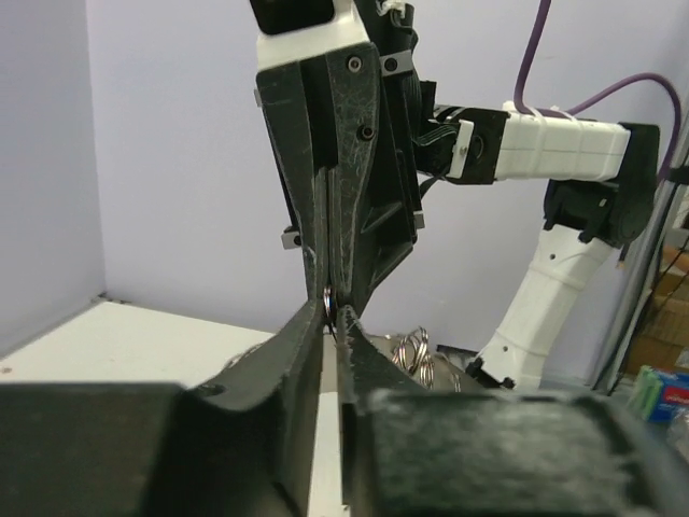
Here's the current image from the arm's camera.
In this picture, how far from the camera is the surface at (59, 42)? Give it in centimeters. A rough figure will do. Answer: Around 71cm.
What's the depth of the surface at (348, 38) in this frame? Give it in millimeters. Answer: Around 186mm.
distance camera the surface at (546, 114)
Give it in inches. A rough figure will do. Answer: Around 15in.
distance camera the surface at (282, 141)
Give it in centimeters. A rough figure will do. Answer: Around 19cm.
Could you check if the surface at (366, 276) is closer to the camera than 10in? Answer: Yes.
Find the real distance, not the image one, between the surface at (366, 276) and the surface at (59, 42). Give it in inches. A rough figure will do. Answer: Around 32in.
